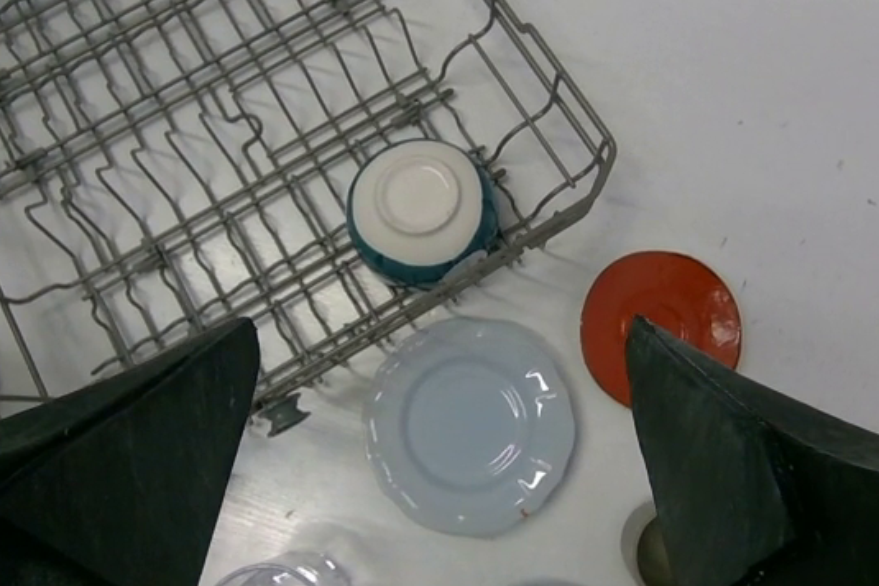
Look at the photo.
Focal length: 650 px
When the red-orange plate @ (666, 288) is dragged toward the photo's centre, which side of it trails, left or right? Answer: right
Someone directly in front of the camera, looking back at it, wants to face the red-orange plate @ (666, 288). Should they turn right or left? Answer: left
